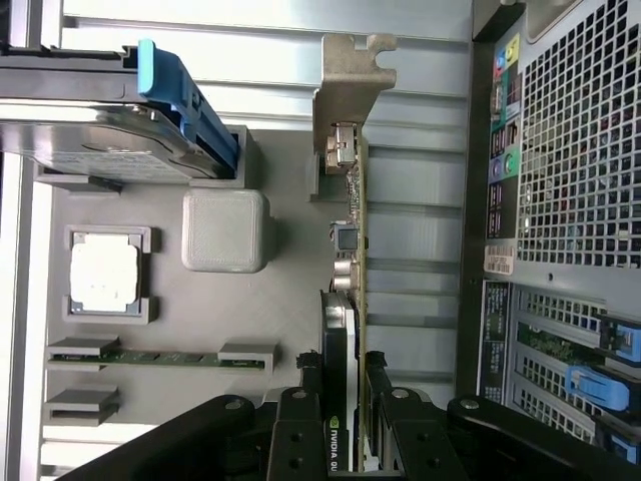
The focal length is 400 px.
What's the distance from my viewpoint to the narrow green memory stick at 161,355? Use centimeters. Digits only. 26.4
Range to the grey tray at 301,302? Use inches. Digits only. 10.9
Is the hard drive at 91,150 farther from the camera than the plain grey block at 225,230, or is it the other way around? hard drive
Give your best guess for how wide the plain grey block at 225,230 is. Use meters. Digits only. 0.029
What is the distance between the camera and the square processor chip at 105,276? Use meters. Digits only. 0.258
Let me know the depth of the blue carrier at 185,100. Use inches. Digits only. 5.2
